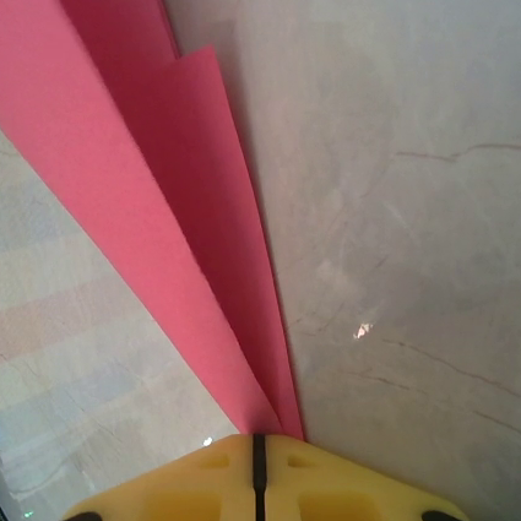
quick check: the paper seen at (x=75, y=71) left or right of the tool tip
Left
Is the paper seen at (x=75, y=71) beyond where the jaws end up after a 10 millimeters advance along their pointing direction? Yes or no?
Yes
